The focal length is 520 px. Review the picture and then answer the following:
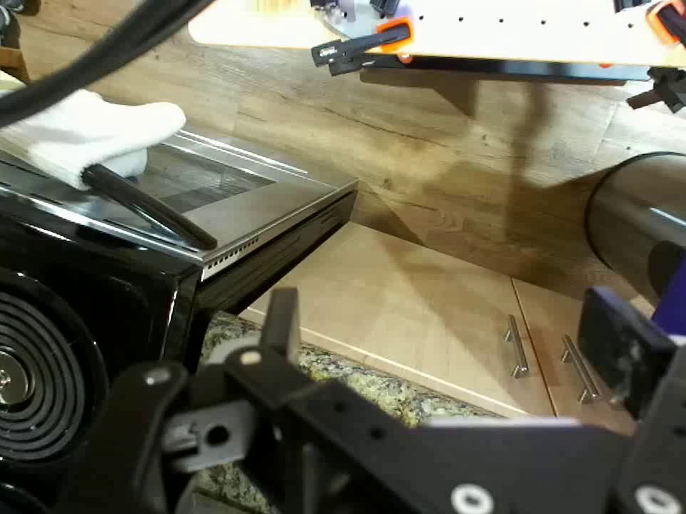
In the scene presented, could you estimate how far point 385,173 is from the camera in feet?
4.176

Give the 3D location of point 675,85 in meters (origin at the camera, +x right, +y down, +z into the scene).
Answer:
(0.338, -0.175, 0.532)

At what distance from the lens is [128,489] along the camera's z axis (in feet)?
0.259

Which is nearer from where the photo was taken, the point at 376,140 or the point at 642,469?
the point at 642,469

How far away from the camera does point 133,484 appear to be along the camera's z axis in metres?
0.080

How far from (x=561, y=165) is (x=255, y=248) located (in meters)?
0.832

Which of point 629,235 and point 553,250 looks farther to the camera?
point 553,250

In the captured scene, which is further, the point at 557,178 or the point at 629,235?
the point at 557,178

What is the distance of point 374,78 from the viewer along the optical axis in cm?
121.8

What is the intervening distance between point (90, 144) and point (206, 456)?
533 millimetres

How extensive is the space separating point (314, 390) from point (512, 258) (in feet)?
4.046

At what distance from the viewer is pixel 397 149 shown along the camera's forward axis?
125.1cm

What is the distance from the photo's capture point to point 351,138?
1.269 metres

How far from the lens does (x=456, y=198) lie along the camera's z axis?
1253 millimetres

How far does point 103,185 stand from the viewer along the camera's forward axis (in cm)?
54.2

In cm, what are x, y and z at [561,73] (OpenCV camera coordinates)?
(42.7, -35.9, 102.4)

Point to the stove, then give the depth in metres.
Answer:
(121, 249), 0.493 metres

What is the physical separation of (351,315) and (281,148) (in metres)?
0.713
